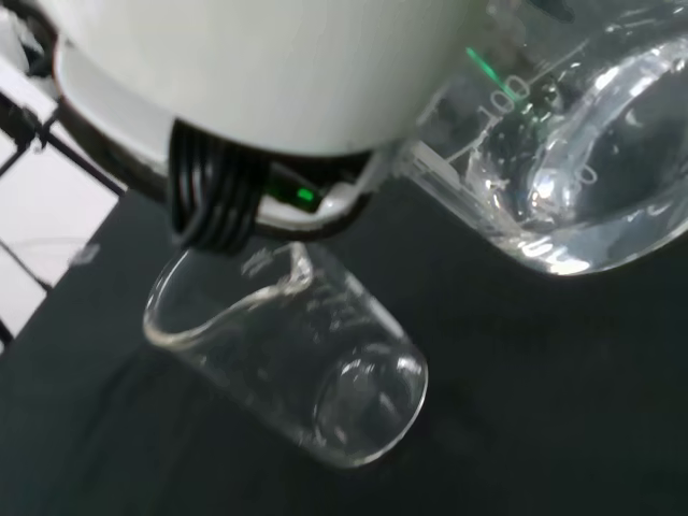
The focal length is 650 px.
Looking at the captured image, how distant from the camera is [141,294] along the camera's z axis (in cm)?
49.4

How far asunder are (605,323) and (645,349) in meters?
0.019

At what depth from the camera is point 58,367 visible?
0.494m

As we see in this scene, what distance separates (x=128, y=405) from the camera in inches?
15.81

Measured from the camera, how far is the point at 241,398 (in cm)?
34.2

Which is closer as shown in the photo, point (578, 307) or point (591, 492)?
point (591, 492)

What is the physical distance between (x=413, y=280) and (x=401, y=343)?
0.037 metres

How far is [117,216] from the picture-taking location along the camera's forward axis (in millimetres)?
638

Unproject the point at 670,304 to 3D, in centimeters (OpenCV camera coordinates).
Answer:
(11.3, 1.6, 23.3)

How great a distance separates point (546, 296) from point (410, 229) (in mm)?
99

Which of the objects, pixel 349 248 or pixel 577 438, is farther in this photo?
pixel 349 248

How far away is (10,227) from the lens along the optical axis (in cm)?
147.1

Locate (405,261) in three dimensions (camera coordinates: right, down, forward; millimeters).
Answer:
(30, 1, 333)

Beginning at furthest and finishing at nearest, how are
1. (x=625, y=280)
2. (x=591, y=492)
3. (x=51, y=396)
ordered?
(x=51, y=396), (x=625, y=280), (x=591, y=492)

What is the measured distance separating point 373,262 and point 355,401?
84 millimetres

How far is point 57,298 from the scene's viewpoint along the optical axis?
58.9cm

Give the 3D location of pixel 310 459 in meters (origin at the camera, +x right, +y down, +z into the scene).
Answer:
(-0.016, 0.087, 0.286)

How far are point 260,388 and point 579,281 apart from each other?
16.6 centimetres

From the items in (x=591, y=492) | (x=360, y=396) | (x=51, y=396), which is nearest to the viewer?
(x=591, y=492)

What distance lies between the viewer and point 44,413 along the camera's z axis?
458 mm

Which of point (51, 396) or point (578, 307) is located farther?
point (51, 396)

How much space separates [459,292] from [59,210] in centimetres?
138.9

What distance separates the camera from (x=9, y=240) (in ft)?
4.844
